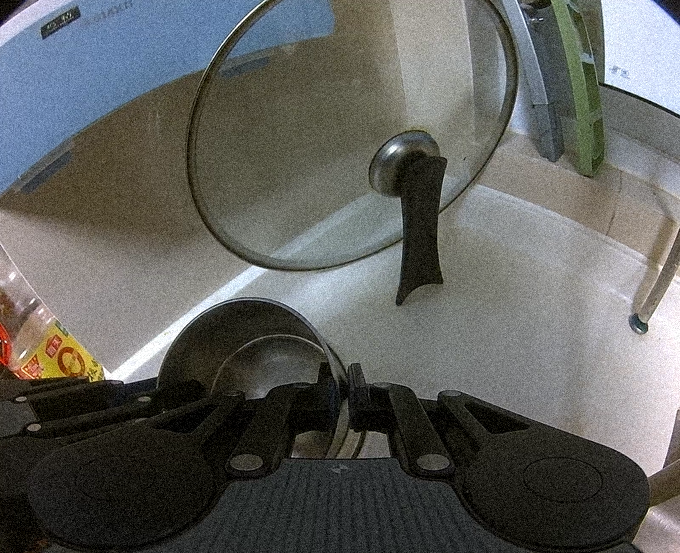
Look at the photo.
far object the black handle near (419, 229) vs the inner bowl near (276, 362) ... The black handle
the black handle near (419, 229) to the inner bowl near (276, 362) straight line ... 17 cm
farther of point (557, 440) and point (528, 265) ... Point (528, 265)
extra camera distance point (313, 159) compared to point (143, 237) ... 8 cm
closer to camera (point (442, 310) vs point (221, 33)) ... Point (221, 33)
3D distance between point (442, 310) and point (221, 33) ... 31 cm
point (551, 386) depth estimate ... 23 cm
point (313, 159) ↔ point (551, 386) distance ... 33 cm
